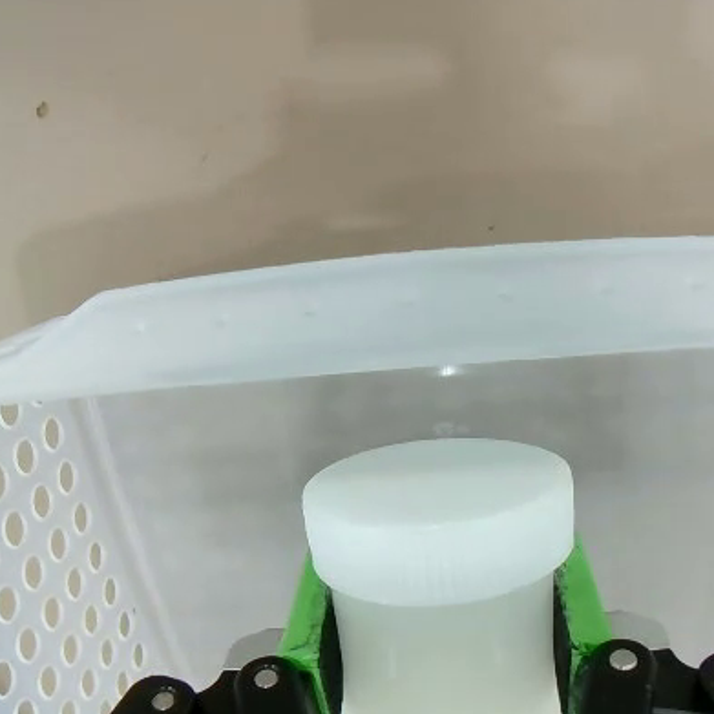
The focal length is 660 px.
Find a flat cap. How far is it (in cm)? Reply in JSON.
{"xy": [437, 519], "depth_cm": 11.6}
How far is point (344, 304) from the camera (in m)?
0.065
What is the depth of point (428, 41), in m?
0.117
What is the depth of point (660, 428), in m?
0.153
